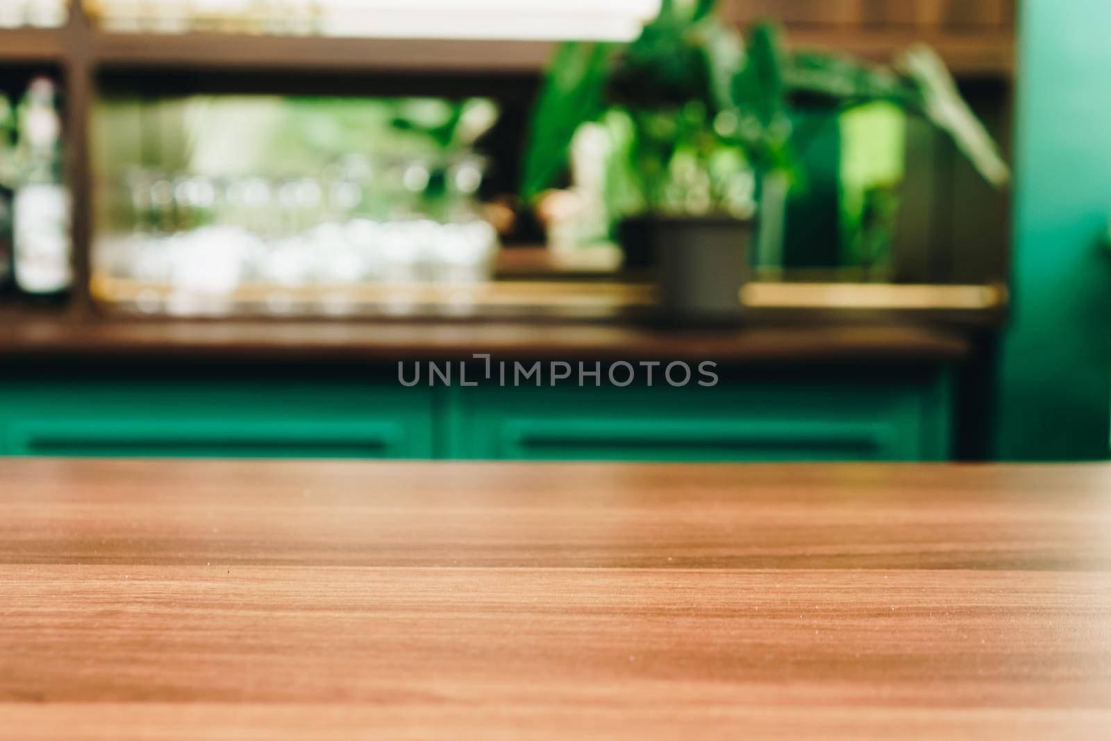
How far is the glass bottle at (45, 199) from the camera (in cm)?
172.0
